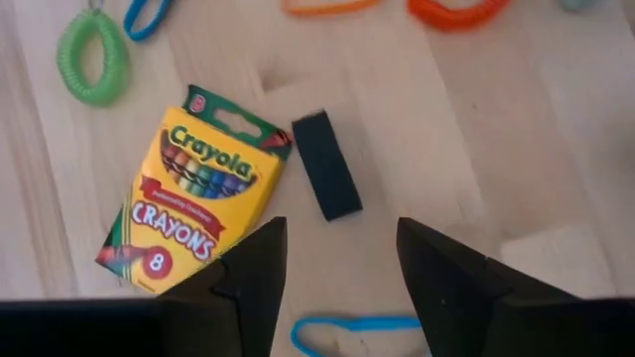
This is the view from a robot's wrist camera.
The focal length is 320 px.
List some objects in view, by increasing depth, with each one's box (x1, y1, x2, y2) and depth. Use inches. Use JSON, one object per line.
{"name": "black rectangular block", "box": [293, 111, 362, 221], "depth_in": 6.4}
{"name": "blue rubber band", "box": [291, 316, 422, 357], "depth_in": 6.6}
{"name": "orange band", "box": [408, 0, 510, 31], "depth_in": 6.6}
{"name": "yellow crayon box", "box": [96, 85, 291, 294], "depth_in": 6.7}

